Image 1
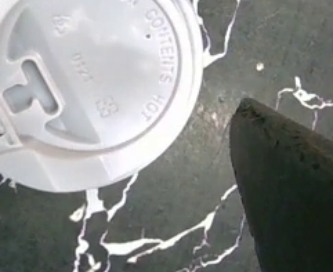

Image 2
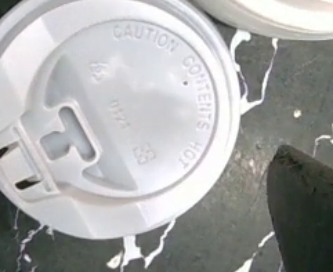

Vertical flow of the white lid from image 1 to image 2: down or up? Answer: down
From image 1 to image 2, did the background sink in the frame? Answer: yes
